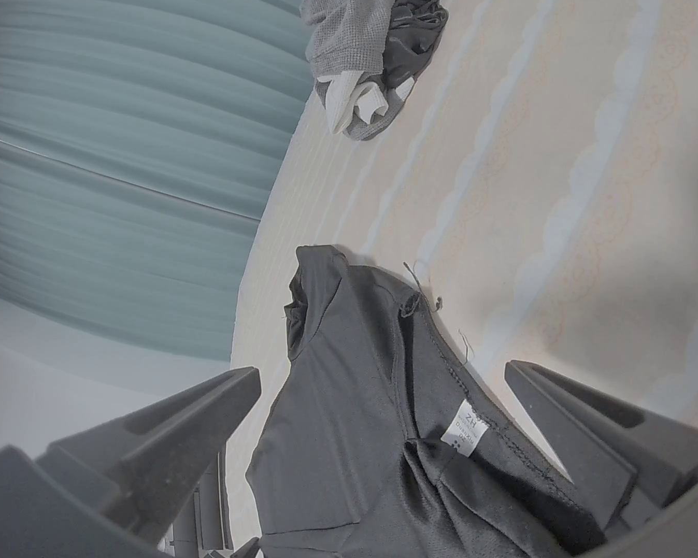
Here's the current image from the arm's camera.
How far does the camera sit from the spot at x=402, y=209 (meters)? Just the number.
0.219
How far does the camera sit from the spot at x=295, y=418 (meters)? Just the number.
0.340
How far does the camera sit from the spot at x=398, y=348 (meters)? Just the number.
0.182
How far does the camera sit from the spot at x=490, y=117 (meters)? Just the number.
0.141
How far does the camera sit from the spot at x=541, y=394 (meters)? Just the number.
0.065
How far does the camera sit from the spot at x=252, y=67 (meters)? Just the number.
1.089
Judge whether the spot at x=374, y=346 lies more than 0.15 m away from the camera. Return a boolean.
True
